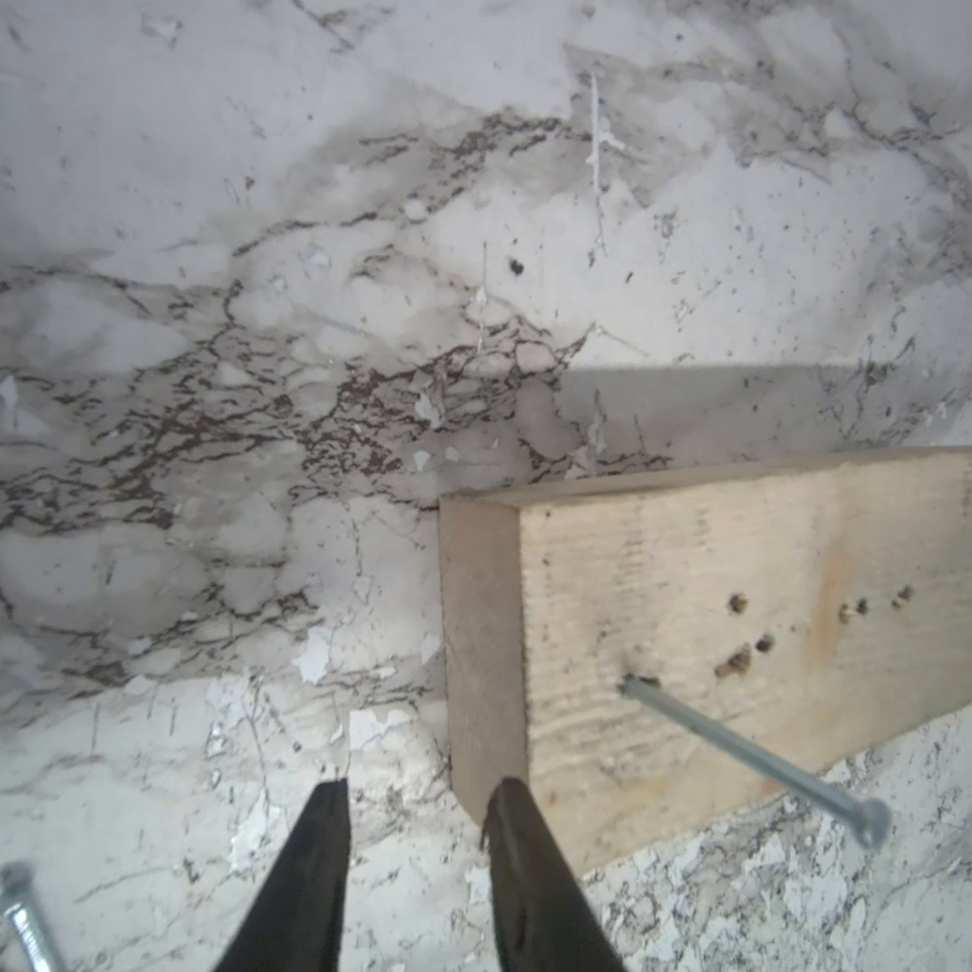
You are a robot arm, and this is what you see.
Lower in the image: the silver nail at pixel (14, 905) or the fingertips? The silver nail at pixel (14, 905).
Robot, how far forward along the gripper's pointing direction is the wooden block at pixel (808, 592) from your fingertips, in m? 0.054 metres.
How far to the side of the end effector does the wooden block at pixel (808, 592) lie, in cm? Right 10.4 centimetres.
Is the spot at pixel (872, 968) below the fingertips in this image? Yes.
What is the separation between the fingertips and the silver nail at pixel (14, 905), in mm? 91 millimetres.
